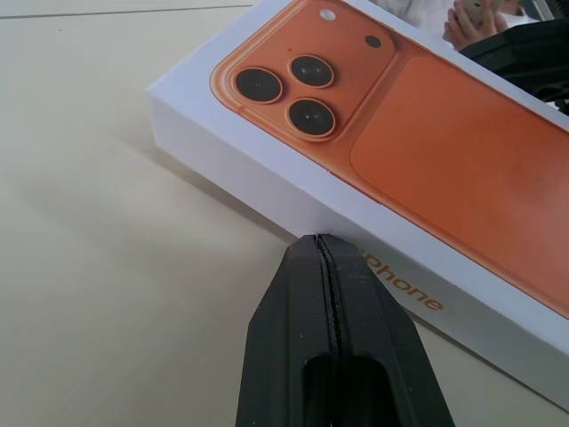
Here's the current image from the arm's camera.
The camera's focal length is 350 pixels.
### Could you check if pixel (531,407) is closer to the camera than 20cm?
Yes

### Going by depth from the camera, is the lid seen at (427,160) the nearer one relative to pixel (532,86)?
Yes

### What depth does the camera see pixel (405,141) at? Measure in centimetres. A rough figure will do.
11cm

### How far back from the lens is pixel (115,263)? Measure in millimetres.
95mm

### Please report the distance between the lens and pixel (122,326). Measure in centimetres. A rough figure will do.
8cm

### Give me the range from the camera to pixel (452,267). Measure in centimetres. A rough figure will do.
9cm

